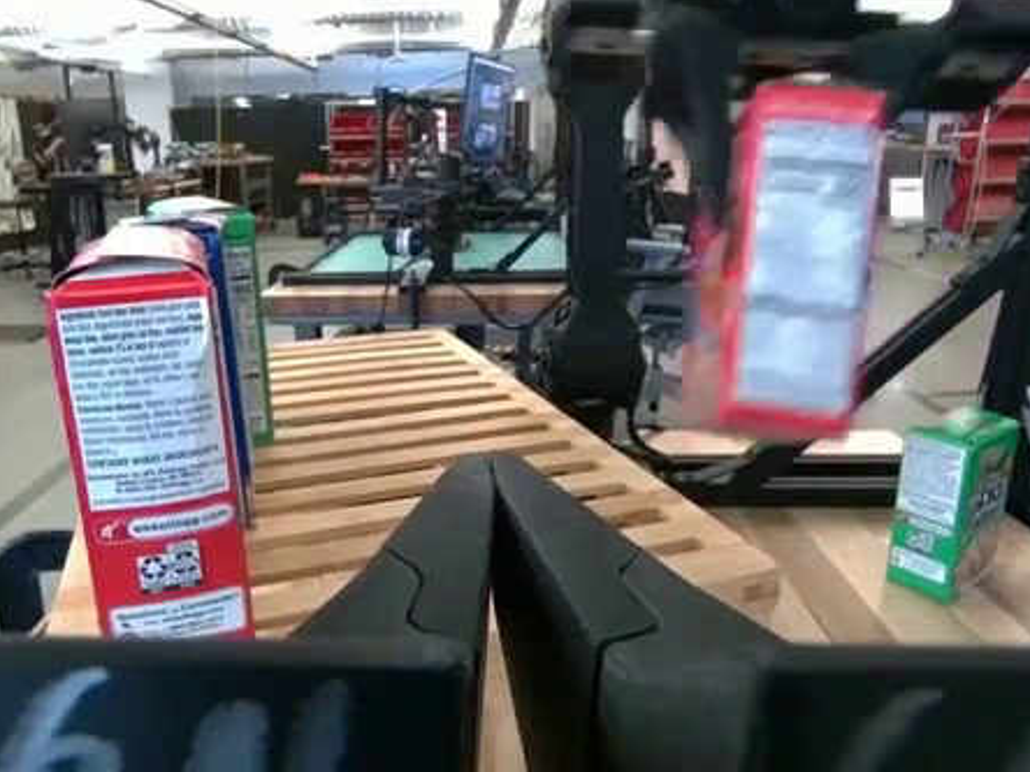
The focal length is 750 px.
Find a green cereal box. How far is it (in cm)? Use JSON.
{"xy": [961, 450], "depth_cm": 49.0}
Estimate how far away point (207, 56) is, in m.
5.01
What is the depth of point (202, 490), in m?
0.20
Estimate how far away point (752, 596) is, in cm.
27.0
